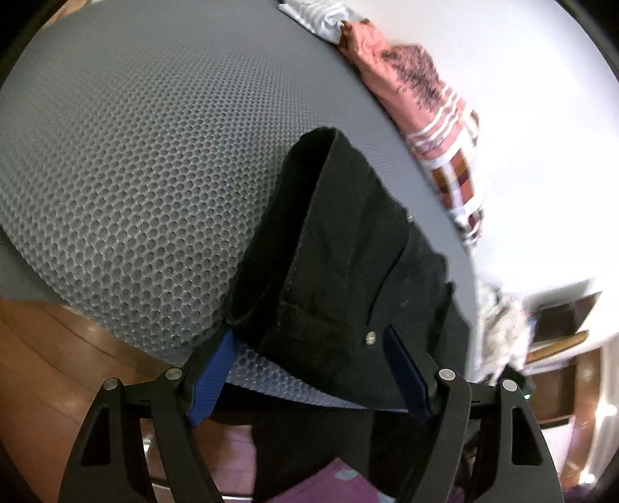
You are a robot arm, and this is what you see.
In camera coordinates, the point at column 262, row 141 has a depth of 16 centimetres.
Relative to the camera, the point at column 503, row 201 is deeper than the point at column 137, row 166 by 54 centimetres.
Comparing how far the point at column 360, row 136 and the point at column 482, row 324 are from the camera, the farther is the point at column 482, row 324.
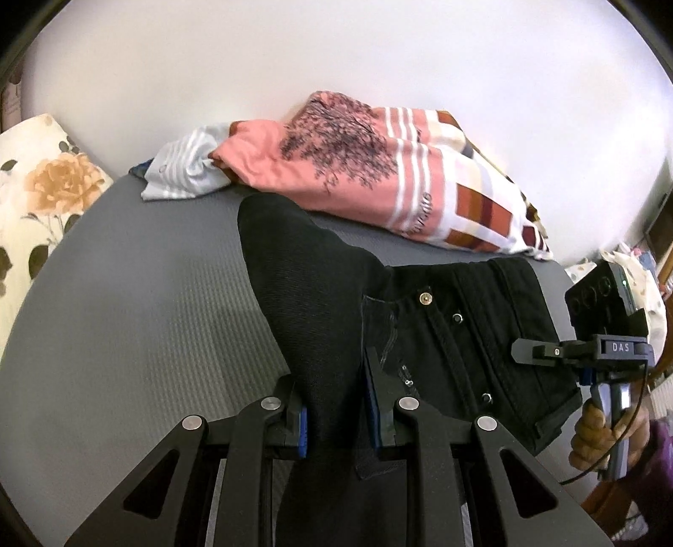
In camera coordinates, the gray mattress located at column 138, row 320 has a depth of 20 centimetres.
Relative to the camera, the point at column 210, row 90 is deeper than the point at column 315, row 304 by 24 centimetres.
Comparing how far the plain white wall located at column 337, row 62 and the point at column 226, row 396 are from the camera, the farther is the plain white wall located at column 337, row 62.
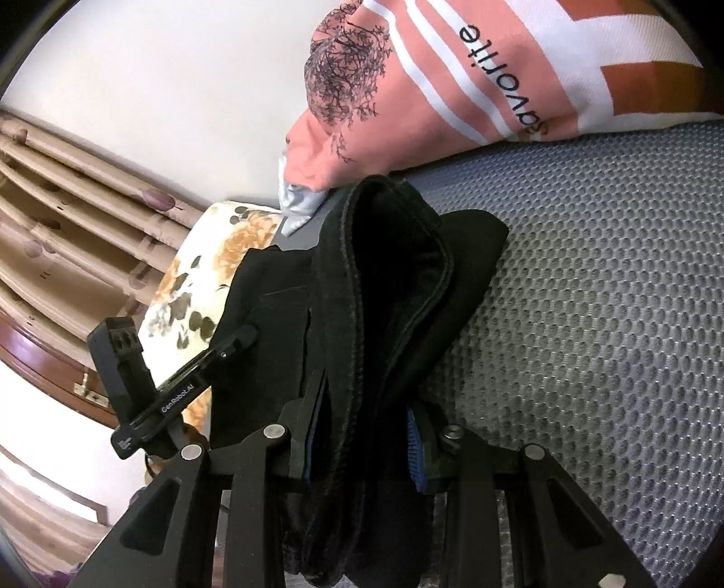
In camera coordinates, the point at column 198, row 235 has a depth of 65 centimetres.
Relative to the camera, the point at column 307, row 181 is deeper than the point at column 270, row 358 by 8 centimetres.
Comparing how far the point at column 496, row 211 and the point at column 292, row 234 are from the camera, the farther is the point at column 292, row 234.
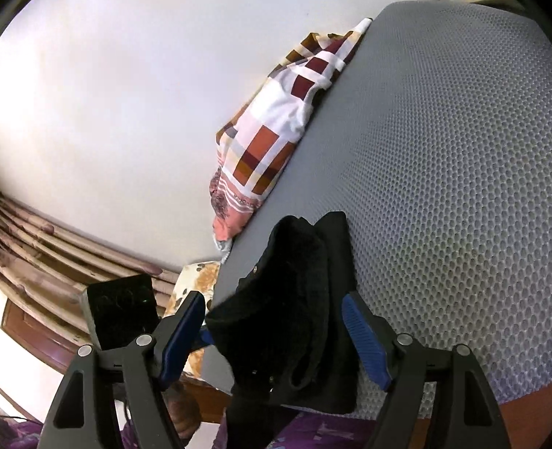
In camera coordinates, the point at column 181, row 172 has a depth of 80 centimetres.
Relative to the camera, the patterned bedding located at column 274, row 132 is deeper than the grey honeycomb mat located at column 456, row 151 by 37 centimetres.
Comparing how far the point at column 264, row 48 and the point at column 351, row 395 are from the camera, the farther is the point at column 264, row 48.
